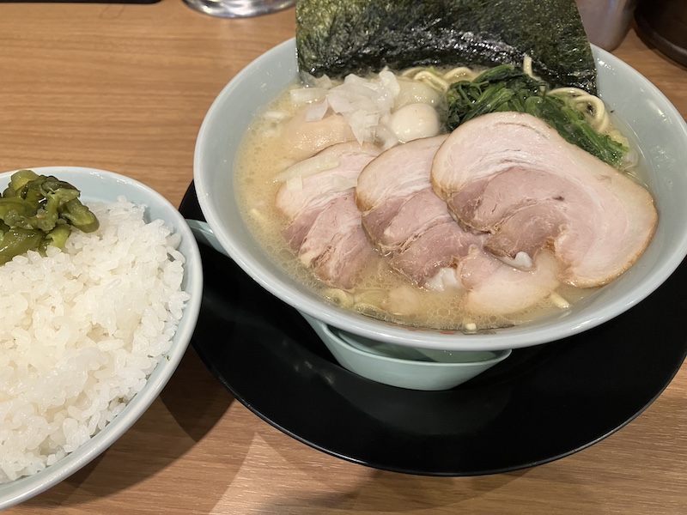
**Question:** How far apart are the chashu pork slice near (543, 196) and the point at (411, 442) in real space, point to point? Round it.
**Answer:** 4 inches.

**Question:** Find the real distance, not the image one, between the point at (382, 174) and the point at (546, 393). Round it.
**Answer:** 4 inches.

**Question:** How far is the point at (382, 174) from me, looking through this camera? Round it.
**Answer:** 12 inches.

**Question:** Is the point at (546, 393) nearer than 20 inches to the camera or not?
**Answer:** Yes.

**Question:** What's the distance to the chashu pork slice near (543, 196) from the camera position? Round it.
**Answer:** 11 inches.

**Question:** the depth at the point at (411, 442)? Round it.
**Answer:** 11 inches.

